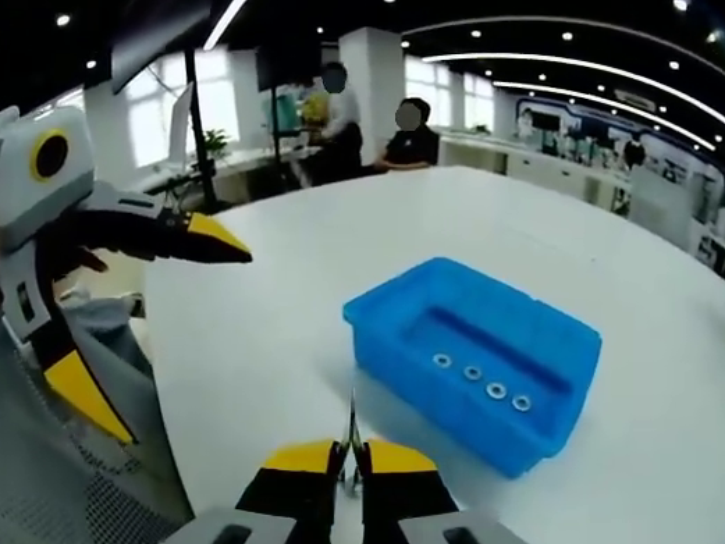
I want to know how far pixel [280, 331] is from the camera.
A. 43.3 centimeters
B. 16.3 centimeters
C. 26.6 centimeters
C. 26.6 centimeters
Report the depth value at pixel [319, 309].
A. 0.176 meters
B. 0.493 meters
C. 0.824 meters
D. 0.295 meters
D. 0.295 meters
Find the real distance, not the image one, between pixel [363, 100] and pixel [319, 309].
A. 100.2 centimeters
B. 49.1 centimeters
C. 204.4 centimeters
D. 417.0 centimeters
D. 417.0 centimeters
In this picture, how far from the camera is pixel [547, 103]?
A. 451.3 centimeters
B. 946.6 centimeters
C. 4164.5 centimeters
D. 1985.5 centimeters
A. 451.3 centimeters
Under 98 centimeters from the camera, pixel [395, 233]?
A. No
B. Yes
B. Yes
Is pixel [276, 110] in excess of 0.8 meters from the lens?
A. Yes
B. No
A. Yes
